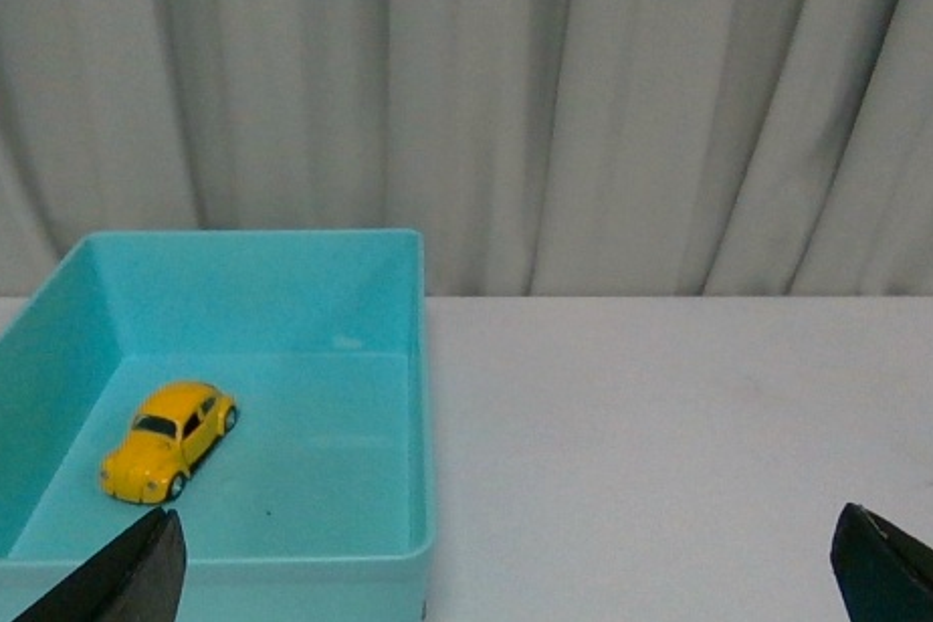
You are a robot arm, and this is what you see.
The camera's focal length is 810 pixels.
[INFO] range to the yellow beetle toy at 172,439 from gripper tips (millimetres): 393
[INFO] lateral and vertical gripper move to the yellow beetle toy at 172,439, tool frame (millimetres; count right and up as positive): (-152, -209)
